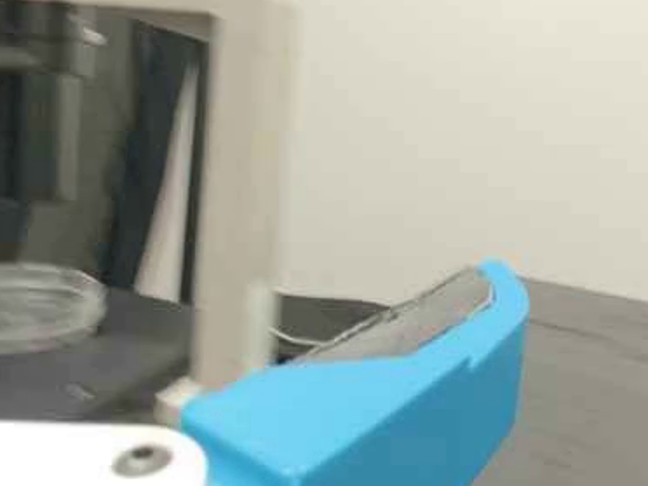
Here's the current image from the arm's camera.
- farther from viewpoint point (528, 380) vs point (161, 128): point (161, 128)
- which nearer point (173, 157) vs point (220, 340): point (220, 340)
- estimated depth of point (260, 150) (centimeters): 38
